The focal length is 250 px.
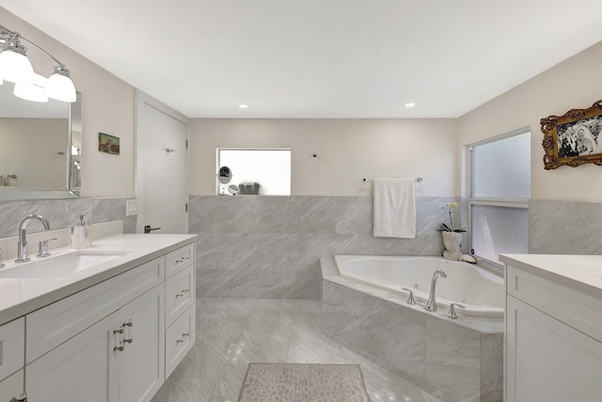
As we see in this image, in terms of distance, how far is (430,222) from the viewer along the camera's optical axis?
3006 millimetres

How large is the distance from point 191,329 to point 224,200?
1.57 m

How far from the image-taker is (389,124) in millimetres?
3064

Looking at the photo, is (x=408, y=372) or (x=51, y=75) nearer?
(x=51, y=75)

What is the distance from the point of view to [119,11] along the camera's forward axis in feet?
4.24

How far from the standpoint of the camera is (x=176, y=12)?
1.30 m

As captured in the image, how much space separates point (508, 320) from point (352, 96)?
2006 millimetres

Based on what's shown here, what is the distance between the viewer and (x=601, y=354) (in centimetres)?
87

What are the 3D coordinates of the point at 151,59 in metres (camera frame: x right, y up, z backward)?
(-1.04, 0.98, -1.76)

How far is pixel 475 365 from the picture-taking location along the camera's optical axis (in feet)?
4.87

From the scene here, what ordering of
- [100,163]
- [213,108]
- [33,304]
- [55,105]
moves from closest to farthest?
[33,304]
[55,105]
[100,163]
[213,108]

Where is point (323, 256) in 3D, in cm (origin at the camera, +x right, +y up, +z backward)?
(26, -66, -300)

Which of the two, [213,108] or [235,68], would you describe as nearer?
[235,68]

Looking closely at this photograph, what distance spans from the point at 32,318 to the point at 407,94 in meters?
2.72

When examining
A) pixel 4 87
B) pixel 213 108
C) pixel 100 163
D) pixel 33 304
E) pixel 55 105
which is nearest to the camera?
pixel 33 304

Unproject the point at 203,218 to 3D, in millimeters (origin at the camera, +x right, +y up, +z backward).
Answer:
(-1188, -218, -3090)

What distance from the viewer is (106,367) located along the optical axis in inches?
42.6

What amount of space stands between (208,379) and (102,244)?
3.74 feet

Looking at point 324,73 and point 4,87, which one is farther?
point 324,73

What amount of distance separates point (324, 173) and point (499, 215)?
1.85m

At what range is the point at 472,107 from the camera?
8.75 feet

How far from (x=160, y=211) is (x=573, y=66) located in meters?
3.50

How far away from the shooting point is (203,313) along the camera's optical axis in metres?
2.63
